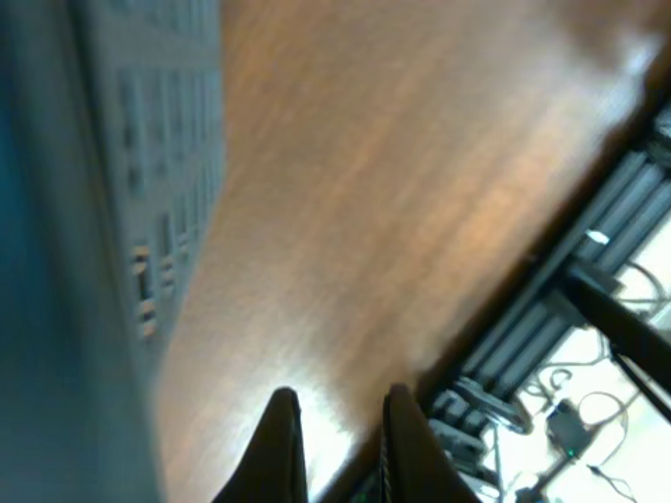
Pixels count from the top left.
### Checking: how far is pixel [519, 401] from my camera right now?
39.1 centimeters

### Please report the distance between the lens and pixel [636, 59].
29.6 centimeters

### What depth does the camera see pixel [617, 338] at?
29.4 centimeters

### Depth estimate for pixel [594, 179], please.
32.7 centimeters

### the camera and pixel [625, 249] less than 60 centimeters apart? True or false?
true

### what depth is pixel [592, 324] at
32.2 centimeters

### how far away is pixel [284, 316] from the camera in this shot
35.5 centimeters

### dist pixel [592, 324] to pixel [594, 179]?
10.9 centimeters

